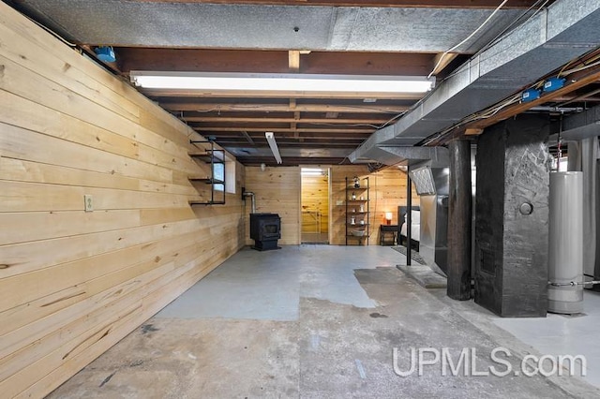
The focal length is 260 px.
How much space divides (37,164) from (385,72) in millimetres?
2403

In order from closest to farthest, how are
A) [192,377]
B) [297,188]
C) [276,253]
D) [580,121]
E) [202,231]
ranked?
[192,377]
[580,121]
[202,231]
[276,253]
[297,188]

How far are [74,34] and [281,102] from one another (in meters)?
1.73

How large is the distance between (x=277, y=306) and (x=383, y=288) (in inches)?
59.4

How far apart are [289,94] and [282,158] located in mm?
3780

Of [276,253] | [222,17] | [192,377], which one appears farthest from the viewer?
[276,253]

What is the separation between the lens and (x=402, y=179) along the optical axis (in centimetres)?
705

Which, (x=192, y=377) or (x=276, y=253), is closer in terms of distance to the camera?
(x=192, y=377)

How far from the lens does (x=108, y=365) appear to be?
5.85 feet

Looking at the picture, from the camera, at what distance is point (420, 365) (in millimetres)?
1792

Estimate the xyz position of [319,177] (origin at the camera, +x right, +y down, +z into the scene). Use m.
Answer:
(0.67, -0.77, 9.07)

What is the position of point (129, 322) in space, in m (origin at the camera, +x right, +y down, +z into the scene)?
(-1.45, 1.05, 2.21)

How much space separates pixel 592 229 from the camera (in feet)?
11.1

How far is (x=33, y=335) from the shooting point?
4.64 ft

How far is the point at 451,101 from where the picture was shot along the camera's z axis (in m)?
2.10

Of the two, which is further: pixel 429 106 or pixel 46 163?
pixel 429 106

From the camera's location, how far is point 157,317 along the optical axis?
2.50 meters

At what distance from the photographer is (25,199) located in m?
1.39

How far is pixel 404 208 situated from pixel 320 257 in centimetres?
294

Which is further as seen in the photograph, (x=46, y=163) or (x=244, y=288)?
(x=244, y=288)

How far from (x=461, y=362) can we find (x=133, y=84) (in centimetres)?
340

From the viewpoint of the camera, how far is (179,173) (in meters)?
3.08

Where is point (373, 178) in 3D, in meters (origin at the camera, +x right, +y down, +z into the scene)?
(2.00, -0.57, 7.06)
